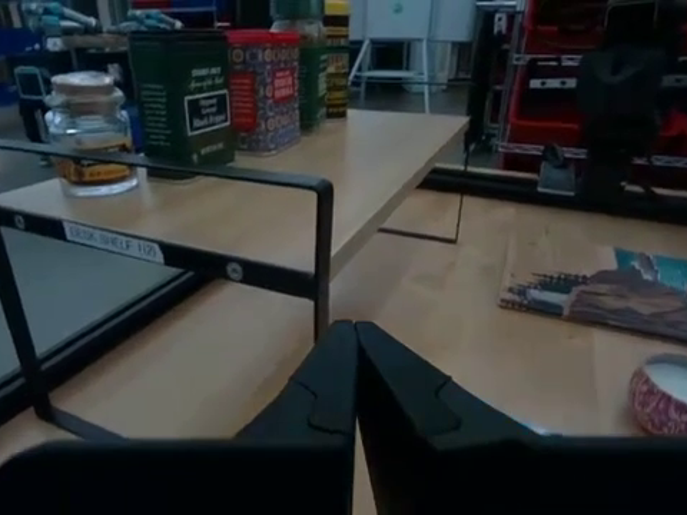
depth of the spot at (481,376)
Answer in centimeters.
34.1 centimeters.
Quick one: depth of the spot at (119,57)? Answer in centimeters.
349.2 centimeters.
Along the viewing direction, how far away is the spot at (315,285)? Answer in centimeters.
16.5 centimeters.
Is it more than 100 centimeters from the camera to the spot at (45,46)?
Yes.
